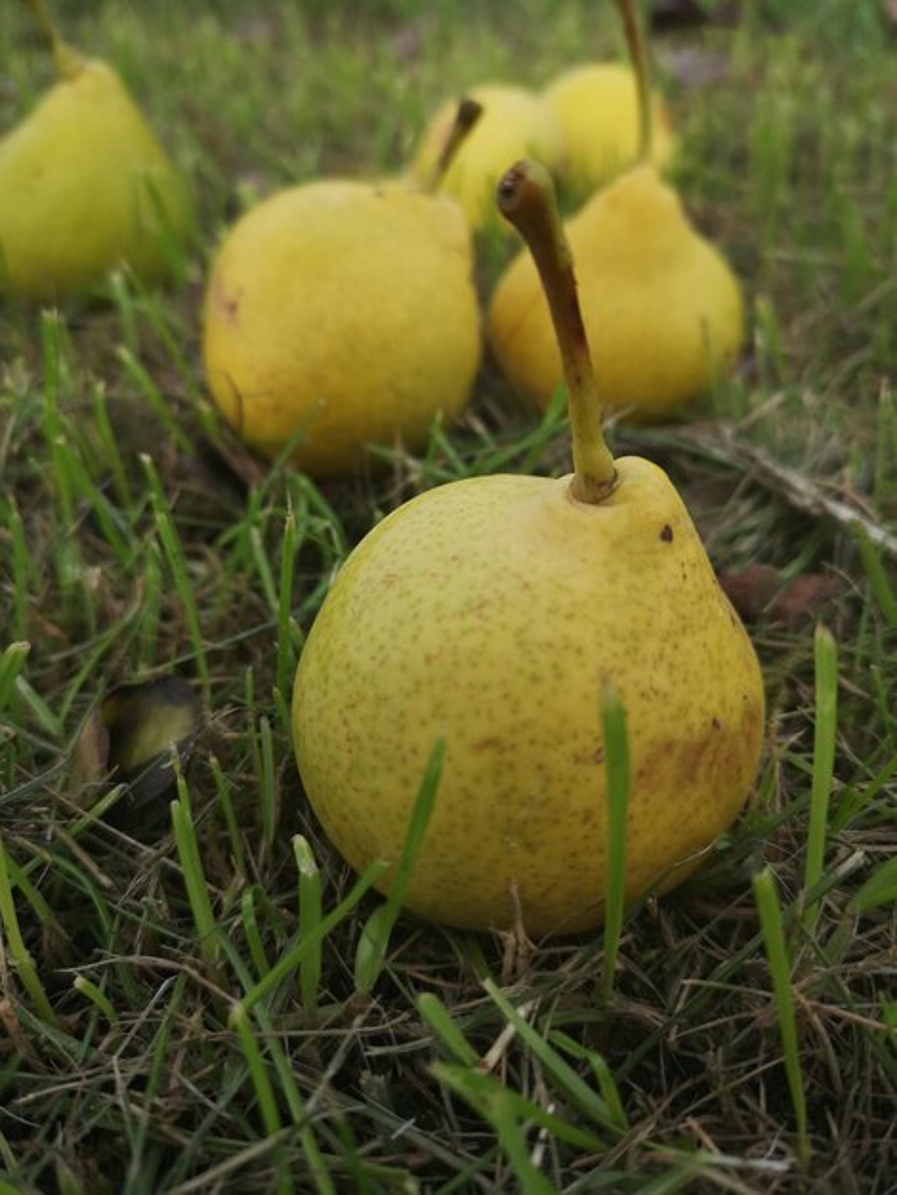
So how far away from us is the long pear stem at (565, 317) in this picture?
27.2 centimetres

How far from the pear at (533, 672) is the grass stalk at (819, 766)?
4.5 centimetres

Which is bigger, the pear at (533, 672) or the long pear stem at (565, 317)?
the pear

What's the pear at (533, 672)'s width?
6.9 centimetres

